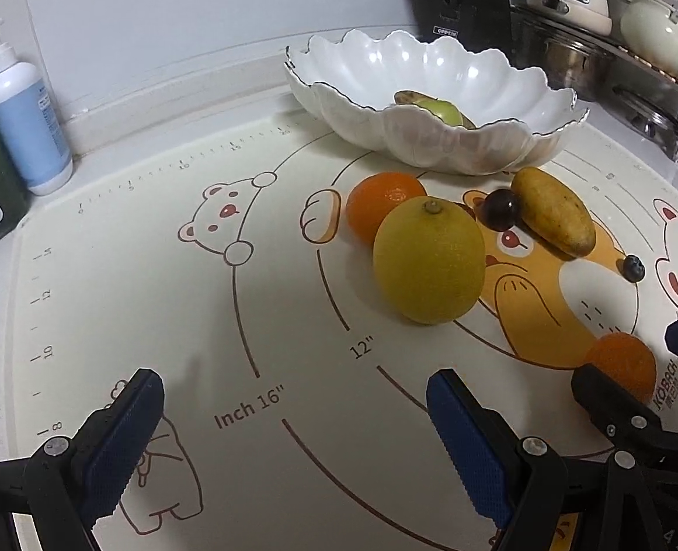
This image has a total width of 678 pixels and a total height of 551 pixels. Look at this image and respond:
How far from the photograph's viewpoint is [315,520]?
0.116 meters

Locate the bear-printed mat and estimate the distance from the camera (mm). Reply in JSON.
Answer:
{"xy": [240, 321], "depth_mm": 177}

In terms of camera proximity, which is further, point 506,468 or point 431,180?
point 431,180

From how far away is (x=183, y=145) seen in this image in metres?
0.305

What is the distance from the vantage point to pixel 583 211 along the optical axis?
0.201m

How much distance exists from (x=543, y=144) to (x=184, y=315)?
0.254m

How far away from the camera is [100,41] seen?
25.2 cm

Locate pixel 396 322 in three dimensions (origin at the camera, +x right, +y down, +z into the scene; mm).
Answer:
(30, 24, 180)

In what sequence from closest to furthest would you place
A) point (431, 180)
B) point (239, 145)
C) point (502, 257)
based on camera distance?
point (502, 257) → point (431, 180) → point (239, 145)

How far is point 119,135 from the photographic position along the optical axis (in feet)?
1.058

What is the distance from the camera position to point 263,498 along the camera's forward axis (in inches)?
4.76

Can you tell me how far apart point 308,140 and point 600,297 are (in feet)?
0.871

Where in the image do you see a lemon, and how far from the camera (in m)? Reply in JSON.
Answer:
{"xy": [427, 259], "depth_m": 0.139}

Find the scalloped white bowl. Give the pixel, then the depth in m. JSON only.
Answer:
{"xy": [417, 134], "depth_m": 0.209}

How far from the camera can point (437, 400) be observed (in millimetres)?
108

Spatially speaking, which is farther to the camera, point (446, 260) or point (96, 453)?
point (446, 260)

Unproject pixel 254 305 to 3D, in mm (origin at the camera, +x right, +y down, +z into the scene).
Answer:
(-44, 16, 184)

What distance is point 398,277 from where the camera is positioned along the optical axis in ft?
0.487

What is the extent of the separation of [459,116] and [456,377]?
216 mm

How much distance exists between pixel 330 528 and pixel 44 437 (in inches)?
5.75
